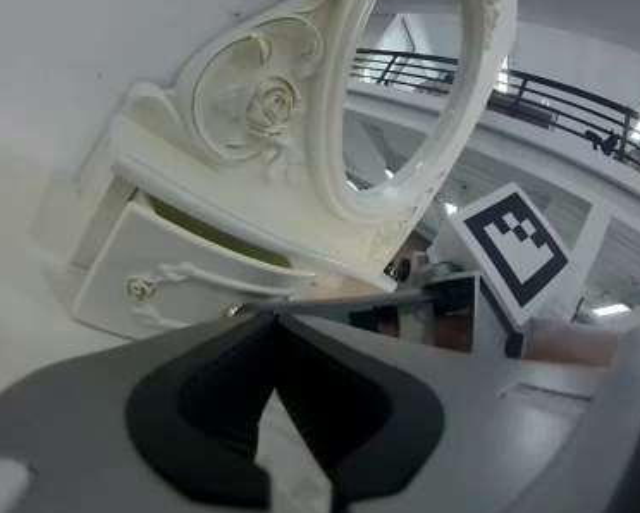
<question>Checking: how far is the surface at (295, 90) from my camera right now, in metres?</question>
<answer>Somewhere near 0.249 metres.</answer>
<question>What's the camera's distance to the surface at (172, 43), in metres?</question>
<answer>Estimated at 0.171 metres.</answer>
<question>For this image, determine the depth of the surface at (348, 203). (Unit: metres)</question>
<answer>About 0.452 metres.</answer>
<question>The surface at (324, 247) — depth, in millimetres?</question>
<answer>The depth is 510 millimetres.</answer>
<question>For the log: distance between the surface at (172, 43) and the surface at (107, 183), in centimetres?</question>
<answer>I get 18.5 centimetres.</answer>
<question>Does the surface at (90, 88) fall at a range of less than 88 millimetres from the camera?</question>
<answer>no</answer>
